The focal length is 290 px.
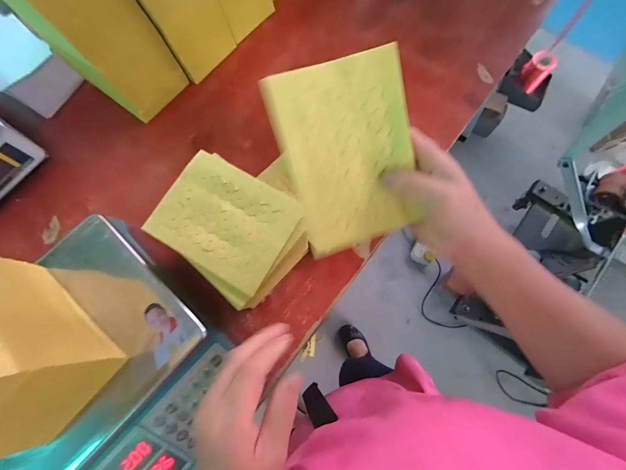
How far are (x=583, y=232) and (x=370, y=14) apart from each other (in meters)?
0.63

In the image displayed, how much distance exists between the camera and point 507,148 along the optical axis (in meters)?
1.31

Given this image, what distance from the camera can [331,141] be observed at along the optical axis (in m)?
0.27

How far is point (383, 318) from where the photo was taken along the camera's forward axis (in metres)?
1.31

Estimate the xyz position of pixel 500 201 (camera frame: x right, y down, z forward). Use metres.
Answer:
(0.863, -0.153, 1.341)

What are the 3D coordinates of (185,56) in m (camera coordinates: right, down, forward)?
(-0.227, -0.319, 0.521)

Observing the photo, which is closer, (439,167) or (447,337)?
(439,167)

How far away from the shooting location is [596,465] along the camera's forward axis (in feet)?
0.58

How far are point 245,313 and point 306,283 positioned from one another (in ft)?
0.34

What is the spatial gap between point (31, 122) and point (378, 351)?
132.3 cm

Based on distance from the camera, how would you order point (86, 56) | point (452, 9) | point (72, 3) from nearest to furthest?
point (72, 3)
point (86, 56)
point (452, 9)

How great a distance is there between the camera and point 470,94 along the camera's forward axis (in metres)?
0.52

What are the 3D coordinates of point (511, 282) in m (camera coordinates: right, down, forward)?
(0.189, 0.045, 0.279)

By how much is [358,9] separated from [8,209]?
769 millimetres

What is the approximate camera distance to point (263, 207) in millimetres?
357

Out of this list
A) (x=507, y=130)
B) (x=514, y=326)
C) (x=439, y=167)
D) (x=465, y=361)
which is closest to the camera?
(x=439, y=167)

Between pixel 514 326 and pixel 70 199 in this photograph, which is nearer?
pixel 514 326

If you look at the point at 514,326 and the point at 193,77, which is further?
the point at 193,77

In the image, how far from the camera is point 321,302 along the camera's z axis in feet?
1.47

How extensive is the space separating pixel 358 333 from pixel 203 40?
111.8cm

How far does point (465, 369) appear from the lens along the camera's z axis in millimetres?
1171

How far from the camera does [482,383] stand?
1.14 m

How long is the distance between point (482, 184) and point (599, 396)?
4.353ft
